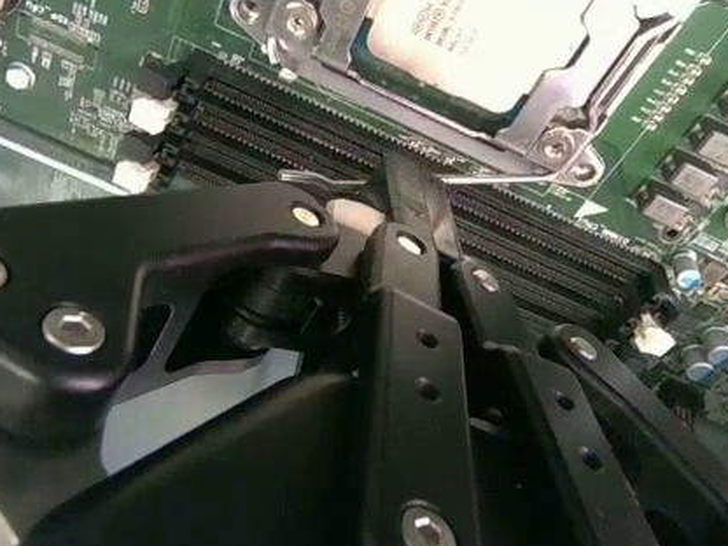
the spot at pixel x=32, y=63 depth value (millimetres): 184
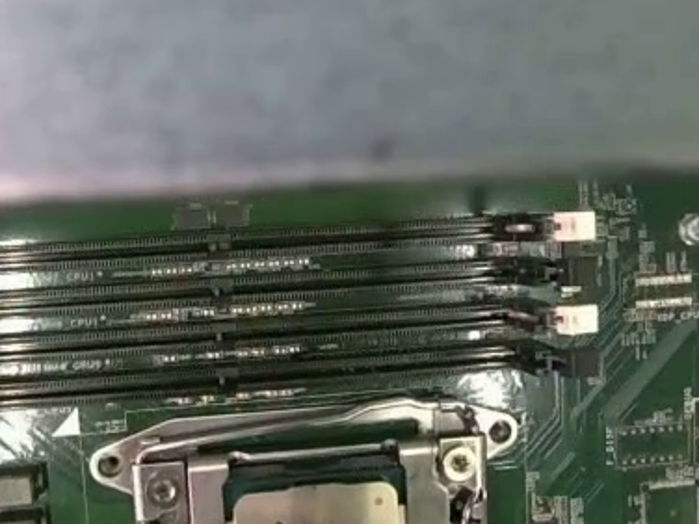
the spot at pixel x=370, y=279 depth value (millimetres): 177
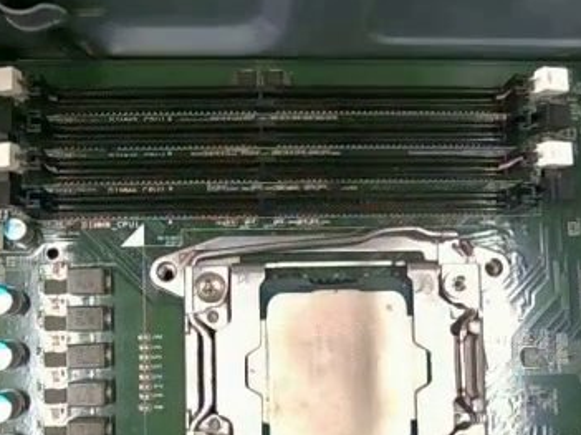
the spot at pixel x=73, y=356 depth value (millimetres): 174
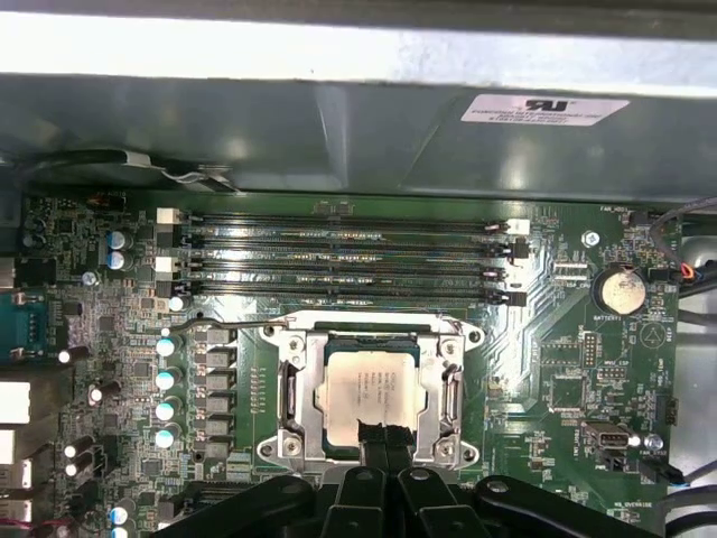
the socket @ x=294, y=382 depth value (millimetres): 202
